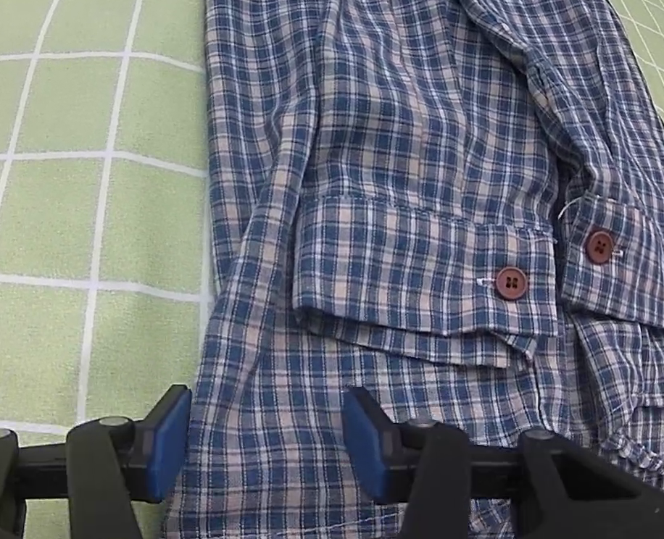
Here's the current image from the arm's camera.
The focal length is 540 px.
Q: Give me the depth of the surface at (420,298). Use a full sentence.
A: The surface at (420,298) sits 21.1 centimeters from the camera.
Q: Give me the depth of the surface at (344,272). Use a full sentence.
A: The surface at (344,272) sits 20.2 centimeters from the camera.
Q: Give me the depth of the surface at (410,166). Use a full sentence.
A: The surface at (410,166) sits 22.9 centimeters from the camera.
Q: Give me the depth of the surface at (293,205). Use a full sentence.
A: The surface at (293,205) sits 20.8 centimeters from the camera.
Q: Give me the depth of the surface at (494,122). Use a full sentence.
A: The surface at (494,122) sits 25.2 centimeters from the camera.
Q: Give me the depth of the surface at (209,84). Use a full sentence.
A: The surface at (209,84) sits 23.4 centimeters from the camera.
